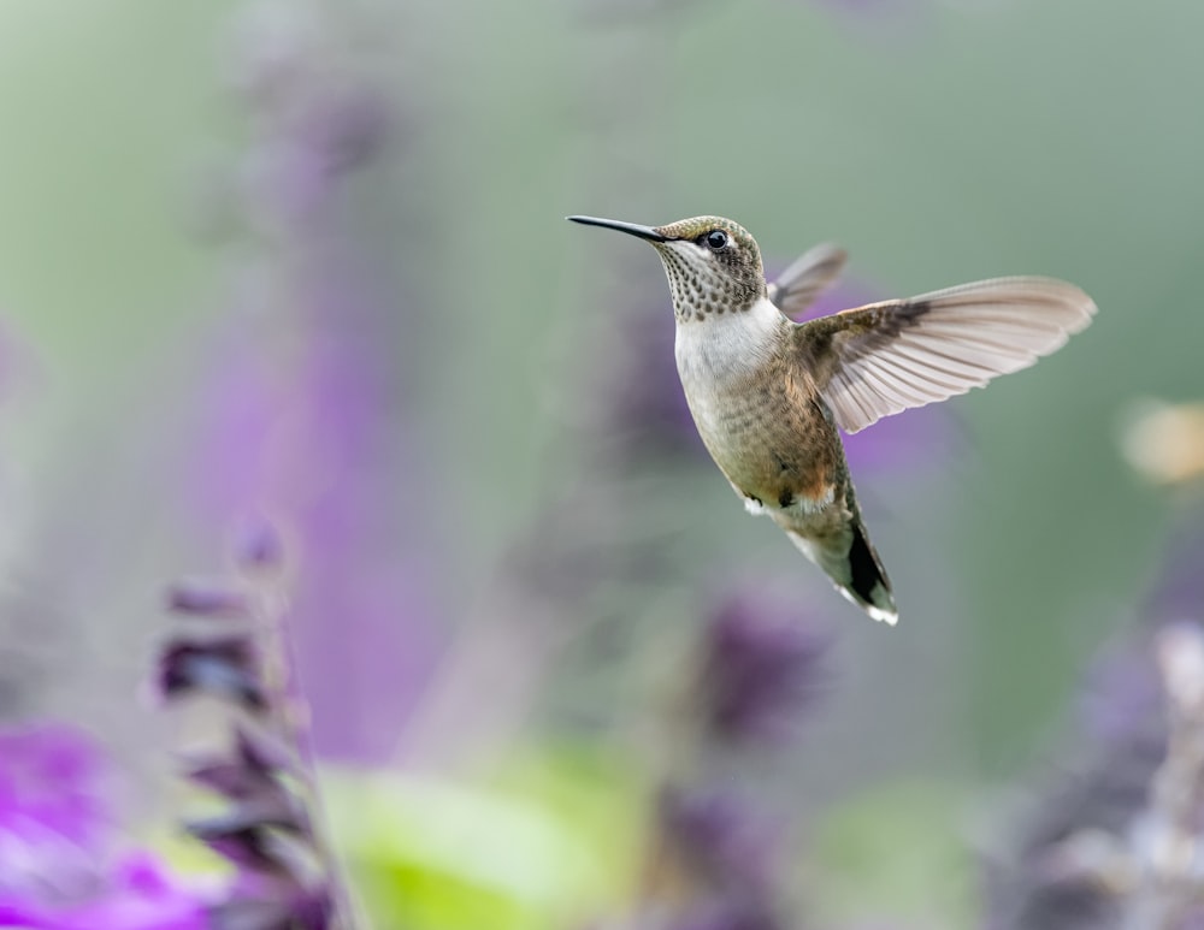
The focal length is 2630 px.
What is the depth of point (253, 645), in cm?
48.9
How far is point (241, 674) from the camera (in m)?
0.48
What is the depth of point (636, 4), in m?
0.63
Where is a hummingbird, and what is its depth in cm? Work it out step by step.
Pixel: (827, 375)
Opposite edges: (679, 365), (1080, 329)
Size in pixels = √((1080 - 679)² + (365 - 329)²) = 403 px
Real size ≈ 6.5 cm
Distance = focal length · real size / size in pixels = 2630 · 6.5 / 403 = 42.4 cm
